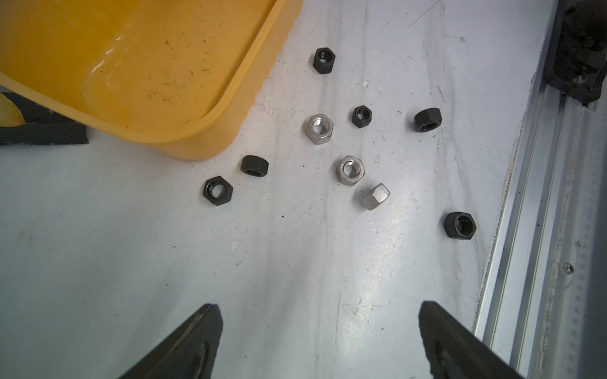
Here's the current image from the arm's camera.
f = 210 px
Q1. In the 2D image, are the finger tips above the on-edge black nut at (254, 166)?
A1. No.

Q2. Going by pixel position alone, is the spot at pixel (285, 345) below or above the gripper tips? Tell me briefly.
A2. In the picture, the spot at pixel (285, 345) is below the gripper tips.

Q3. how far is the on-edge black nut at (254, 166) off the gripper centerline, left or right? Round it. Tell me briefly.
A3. From here, 5 cm left.

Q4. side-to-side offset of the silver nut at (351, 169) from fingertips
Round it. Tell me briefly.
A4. Looks like 4 cm right.

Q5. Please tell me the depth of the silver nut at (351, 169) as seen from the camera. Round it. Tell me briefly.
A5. Around 20 cm.

